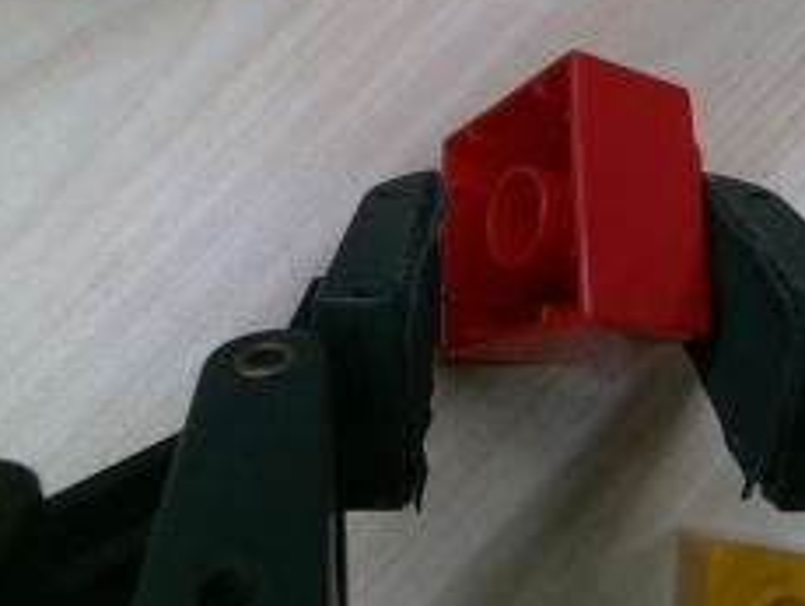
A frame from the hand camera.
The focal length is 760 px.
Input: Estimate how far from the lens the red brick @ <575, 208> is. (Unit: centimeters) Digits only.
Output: 7.9
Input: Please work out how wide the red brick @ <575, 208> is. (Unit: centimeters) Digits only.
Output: 3.1
